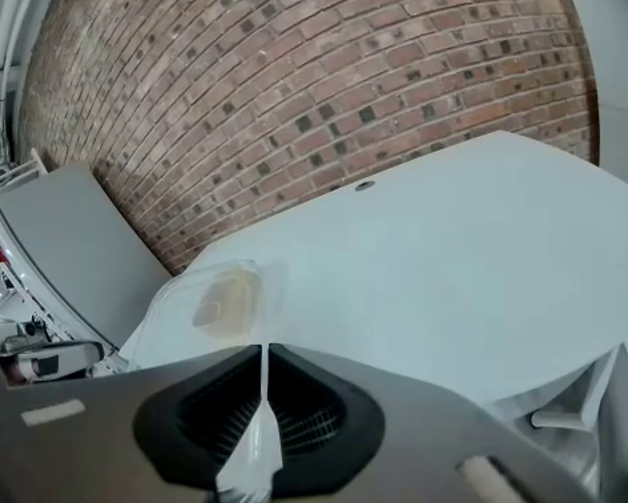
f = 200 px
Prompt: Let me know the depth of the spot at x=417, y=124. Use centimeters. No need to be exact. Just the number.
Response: 54

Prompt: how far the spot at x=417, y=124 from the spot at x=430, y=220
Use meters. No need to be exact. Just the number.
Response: 0.40

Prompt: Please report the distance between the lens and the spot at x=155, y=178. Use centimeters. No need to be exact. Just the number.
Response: 69

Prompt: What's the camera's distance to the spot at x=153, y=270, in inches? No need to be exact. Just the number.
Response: 33

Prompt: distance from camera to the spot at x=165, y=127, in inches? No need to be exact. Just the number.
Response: 22

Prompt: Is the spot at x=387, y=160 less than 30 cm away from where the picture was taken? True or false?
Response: false

